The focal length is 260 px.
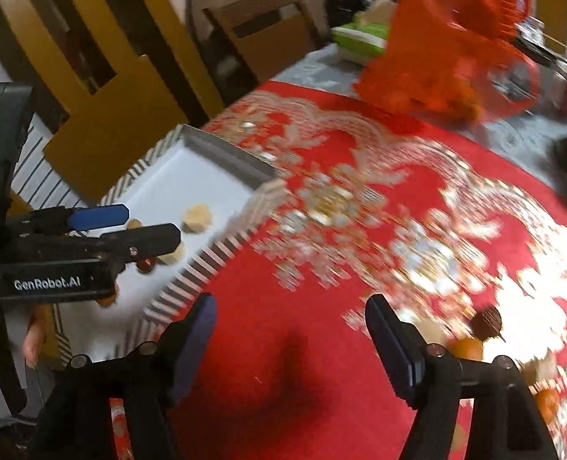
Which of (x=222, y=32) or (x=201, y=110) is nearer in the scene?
(x=222, y=32)

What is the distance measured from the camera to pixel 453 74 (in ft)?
0.54

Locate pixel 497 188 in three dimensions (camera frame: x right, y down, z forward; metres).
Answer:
(0.217, -0.042, 0.194)

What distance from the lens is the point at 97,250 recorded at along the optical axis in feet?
0.32

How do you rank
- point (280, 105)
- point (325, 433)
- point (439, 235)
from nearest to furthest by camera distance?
1. point (325, 433)
2. point (439, 235)
3. point (280, 105)

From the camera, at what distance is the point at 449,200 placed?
0.676 ft

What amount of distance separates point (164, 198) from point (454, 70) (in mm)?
362

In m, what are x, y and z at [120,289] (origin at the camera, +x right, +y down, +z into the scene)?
(-0.195, 0.071, 0.260)

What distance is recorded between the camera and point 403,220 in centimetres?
21.1

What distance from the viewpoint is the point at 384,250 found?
20.3 cm

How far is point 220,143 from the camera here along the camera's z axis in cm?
29.7

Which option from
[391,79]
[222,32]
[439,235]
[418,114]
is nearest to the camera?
[439,235]

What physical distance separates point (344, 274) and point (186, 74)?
789 mm

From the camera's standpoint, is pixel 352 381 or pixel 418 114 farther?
pixel 418 114

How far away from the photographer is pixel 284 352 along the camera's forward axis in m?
0.18

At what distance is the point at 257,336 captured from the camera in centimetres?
19.5

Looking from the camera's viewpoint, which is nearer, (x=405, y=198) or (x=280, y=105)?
(x=405, y=198)

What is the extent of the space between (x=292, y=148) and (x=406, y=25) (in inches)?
8.22

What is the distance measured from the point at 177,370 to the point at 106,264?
0.05m

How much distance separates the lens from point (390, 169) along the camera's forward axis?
24.3 centimetres

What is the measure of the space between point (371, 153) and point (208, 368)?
10.43 inches

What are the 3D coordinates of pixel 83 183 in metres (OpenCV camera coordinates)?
(-0.562, -0.131, 0.560)

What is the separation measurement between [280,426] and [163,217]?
0.26m
